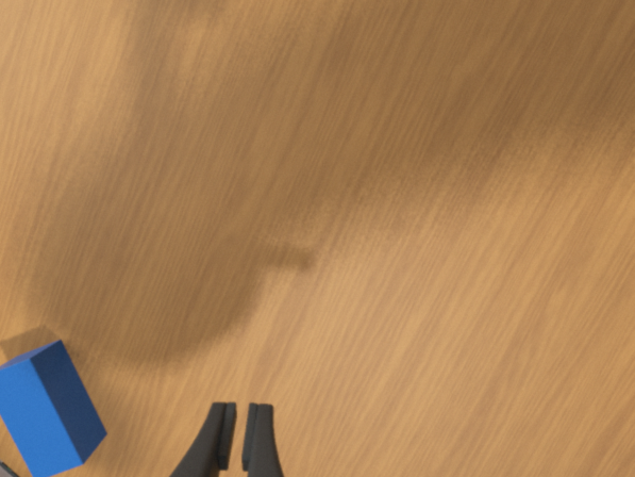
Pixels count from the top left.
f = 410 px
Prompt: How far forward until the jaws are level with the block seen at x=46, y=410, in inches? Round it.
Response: roughly 2 inches

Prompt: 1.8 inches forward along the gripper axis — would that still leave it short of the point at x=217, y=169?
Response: yes

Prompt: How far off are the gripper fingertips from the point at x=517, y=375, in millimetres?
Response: roughly 166 millimetres

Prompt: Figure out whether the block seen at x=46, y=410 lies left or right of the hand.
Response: left

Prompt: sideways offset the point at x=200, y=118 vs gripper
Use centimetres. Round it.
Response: 3 centimetres to the left

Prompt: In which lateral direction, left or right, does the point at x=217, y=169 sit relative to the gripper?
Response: left

